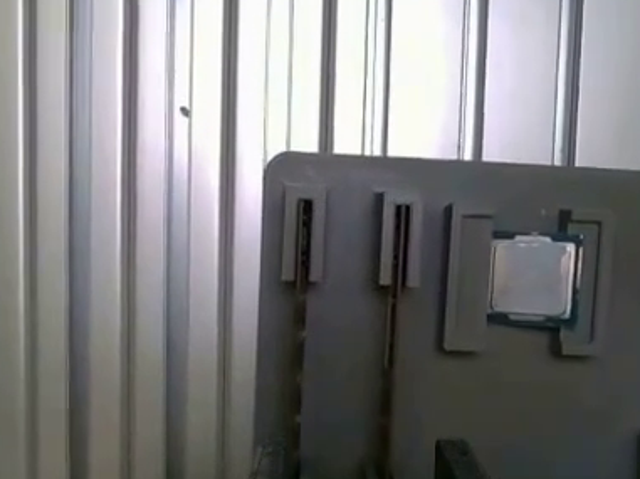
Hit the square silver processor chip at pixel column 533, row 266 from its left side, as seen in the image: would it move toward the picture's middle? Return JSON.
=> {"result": "no"}
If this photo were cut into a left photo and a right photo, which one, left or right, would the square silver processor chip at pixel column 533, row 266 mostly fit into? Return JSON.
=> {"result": "right"}
